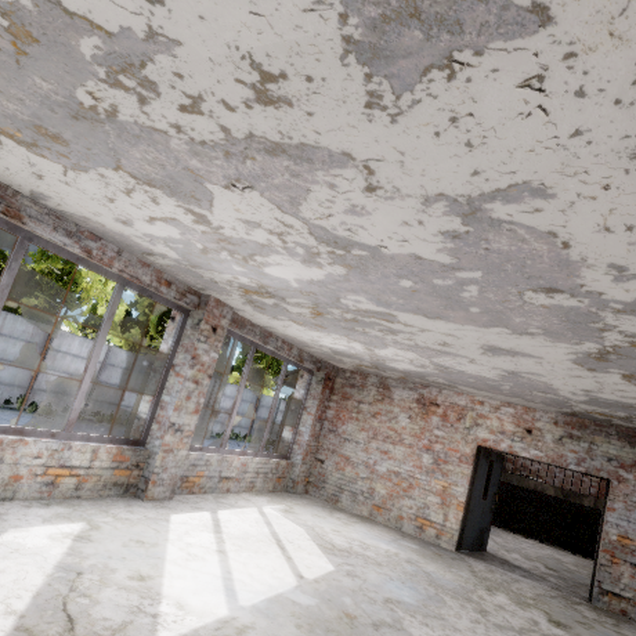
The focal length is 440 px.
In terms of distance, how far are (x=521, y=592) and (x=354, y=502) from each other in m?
3.83

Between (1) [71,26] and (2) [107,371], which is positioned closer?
(1) [71,26]

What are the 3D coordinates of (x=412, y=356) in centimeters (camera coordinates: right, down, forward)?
(155, 64, 725)

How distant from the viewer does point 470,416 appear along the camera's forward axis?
9501mm

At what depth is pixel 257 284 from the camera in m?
5.55

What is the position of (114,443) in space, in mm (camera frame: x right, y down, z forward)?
(-2850, 1764, 6072)

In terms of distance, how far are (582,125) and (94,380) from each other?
23527 millimetres

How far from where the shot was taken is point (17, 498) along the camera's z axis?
4.90 m

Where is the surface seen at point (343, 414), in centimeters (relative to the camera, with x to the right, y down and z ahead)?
(63, 239, 1078)

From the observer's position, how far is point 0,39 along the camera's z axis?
232 centimetres

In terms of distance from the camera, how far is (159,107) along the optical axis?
2502 mm

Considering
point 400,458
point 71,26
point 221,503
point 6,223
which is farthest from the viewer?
point 400,458

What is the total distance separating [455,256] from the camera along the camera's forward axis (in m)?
3.28

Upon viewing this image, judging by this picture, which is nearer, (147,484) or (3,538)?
(3,538)

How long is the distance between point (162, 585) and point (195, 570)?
569mm

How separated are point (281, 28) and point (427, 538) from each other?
9.61 metres

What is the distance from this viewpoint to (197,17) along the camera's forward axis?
184cm

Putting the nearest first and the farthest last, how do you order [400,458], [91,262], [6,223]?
1. [6,223]
2. [91,262]
3. [400,458]

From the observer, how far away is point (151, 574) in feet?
13.2

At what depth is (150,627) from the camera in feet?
10.4

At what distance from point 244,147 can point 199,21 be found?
0.83 meters

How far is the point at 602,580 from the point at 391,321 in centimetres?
655

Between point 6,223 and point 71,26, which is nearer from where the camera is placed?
point 71,26
